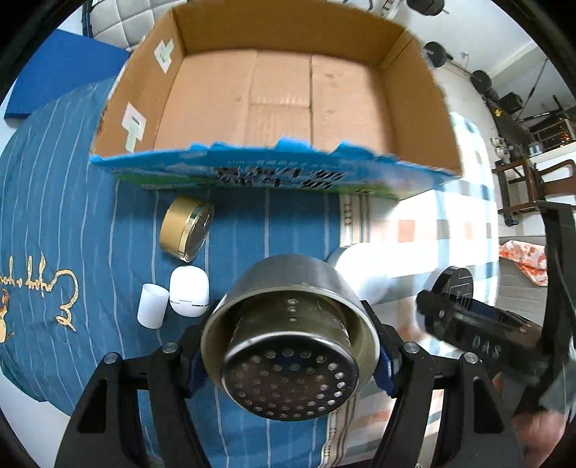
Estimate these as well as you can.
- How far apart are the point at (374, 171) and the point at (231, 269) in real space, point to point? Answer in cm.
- 18.0 centimetres
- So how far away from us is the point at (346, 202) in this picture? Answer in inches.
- 10.4 inches
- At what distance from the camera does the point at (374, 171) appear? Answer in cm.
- 16.5 centimetres
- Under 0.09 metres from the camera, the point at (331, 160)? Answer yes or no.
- no
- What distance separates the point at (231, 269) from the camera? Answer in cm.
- 24.4 centimetres
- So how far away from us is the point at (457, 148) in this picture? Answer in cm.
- 15.6 centimetres
